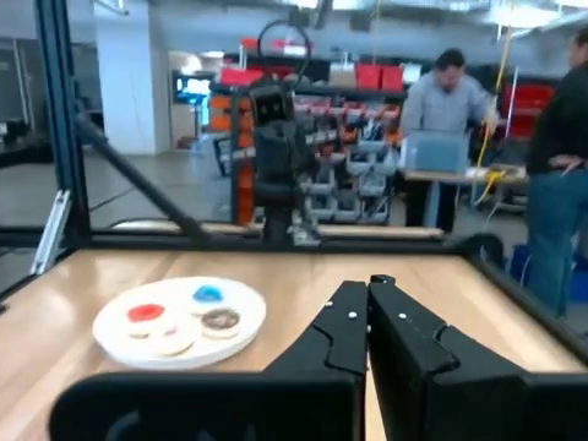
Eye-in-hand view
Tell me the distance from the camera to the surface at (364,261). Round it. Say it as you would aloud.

seventy-one centimetres

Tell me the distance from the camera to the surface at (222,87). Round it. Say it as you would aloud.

two hundred fifty-nine centimetres

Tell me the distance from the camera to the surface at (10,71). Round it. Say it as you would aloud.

four hundred seventy-one centimetres

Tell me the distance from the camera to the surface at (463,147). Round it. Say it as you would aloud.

two hundred nine centimetres

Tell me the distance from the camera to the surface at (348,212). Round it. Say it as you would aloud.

two hundred twenty-eight centimetres

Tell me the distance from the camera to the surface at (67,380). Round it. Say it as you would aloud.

forty centimetres

